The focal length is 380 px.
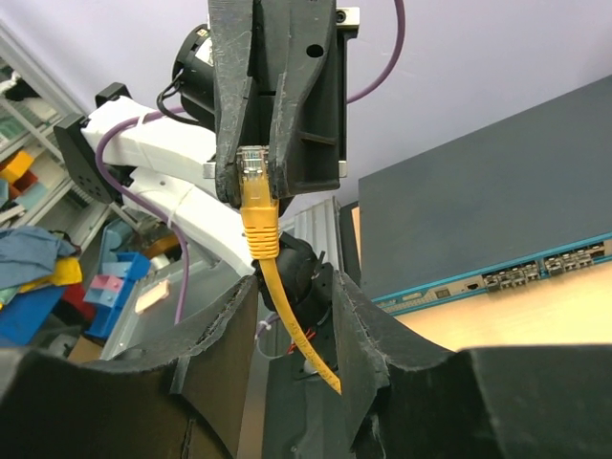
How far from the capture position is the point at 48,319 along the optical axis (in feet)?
5.96

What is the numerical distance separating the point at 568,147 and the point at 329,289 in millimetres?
367

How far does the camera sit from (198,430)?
0.07m

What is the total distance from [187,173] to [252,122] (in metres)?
0.24

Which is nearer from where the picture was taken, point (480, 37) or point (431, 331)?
point (431, 331)

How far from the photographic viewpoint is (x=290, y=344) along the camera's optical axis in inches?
21.91

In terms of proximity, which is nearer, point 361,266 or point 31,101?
point 361,266

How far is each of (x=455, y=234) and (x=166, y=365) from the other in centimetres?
47.5

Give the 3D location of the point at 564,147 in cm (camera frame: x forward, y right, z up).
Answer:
(49.1, 33.7, 11.1)

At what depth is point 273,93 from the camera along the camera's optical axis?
176mm

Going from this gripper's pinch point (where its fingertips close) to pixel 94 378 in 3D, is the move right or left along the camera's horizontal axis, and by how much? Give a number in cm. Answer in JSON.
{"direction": "left", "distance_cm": 1.8}

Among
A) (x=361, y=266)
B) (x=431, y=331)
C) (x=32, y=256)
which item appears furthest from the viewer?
(x=32, y=256)

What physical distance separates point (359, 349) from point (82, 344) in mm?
2096

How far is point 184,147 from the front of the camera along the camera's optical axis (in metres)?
0.37

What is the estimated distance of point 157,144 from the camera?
0.37m

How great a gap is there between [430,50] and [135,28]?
1.517ft

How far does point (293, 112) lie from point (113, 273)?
177.7cm

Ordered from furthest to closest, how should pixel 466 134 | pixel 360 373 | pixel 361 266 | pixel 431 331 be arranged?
pixel 466 134 → pixel 361 266 → pixel 431 331 → pixel 360 373

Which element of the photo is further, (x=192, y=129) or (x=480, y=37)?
(x=480, y=37)

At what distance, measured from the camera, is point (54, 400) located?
0.04 metres

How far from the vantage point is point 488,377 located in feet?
0.10

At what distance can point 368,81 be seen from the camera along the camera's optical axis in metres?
0.64

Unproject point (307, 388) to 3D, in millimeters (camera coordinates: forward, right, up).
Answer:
(485, -1, -202)

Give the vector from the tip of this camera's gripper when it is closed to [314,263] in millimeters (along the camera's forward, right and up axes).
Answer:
(352, 13, -22)

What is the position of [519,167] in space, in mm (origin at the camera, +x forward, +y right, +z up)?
(507, 286, 87)

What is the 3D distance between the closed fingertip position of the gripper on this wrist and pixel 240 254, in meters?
0.33

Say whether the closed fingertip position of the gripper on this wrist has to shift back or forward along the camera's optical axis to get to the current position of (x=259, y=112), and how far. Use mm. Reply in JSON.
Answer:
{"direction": "forward", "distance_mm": 23}
